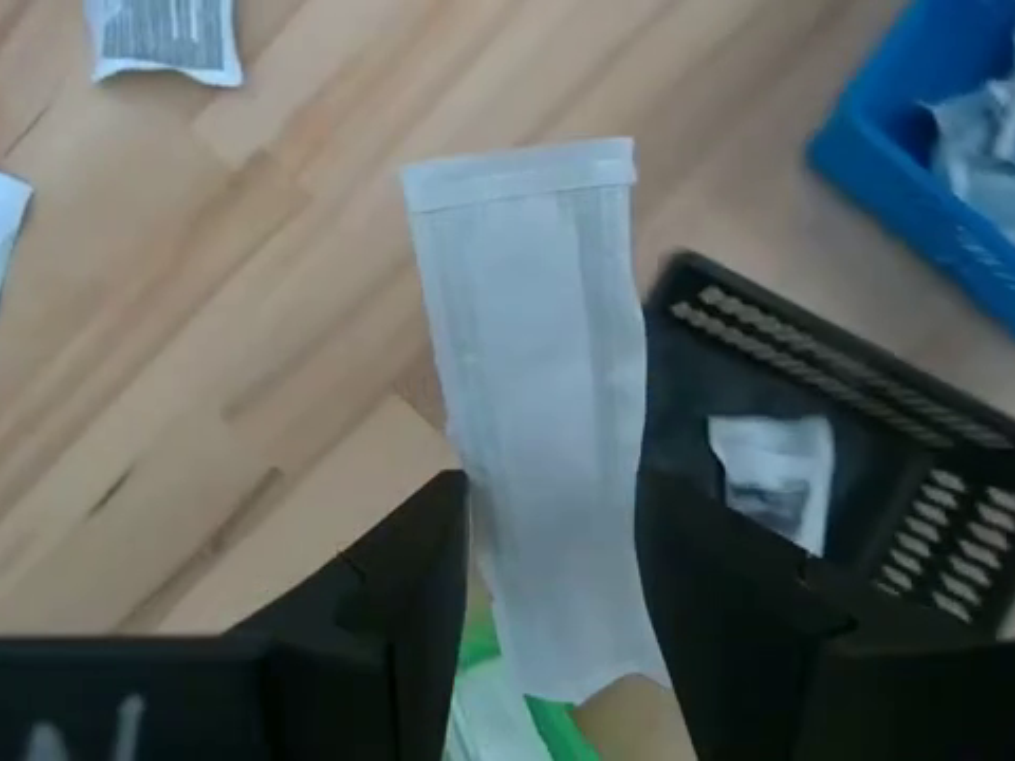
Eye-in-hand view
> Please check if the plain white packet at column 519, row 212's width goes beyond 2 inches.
no
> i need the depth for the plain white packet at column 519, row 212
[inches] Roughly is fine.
4 inches
